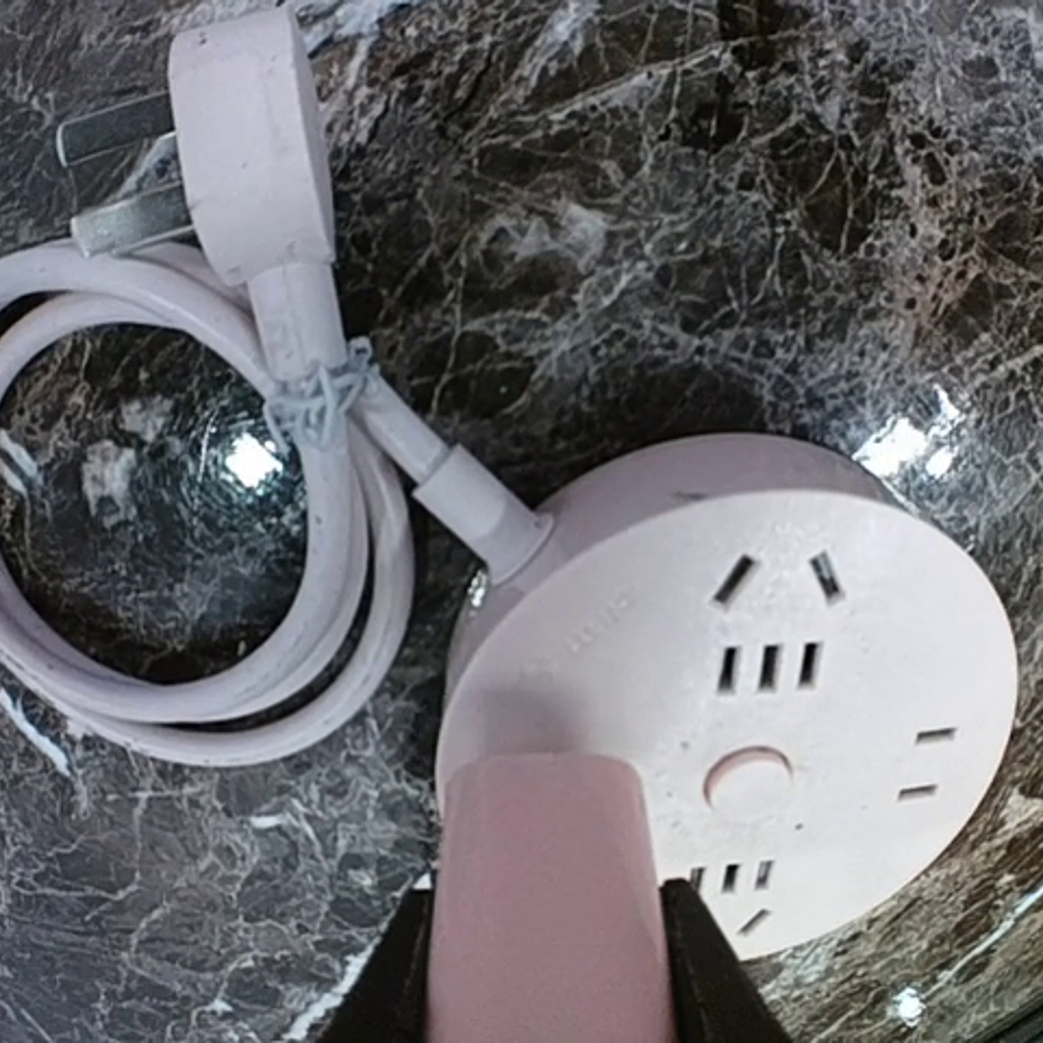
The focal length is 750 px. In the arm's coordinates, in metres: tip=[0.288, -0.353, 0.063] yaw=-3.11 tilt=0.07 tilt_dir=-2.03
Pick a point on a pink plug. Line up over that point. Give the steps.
Pink plug: at (548, 891)
Going straight down, the gripper lands at: (546, 713)
Error right in the picture: about -0.001 m
Error up in the picture: about 0.019 m (measured in the arm's xy plane; from this camera angle, the point appears below the landing spot)
Picture right, in the arm's axes = (cos(yaw), sin(yaw)) = (cos(-3.11), sin(-3.11)) = (-1.000, -0.032)
Picture up, in the arm's axes = (-sin(yaw), cos(yaw)) = (0.032, -1.000)
Move = error right * picture right + error up * picture up = -0.001 * (-1.000, -0.032) + 0.019 * (0.032, -1.000) = (0.002, -0.019) m
Goal = tip + move = (0.288, -0.353) + (0.002, -0.019) = (0.290, -0.372) m
Length of the move = sqrt(0.002^2 + (-0.019)^2) = 0.019 m
Lined up already (within 0.02 m)? 0.019 < 0.02, so yes
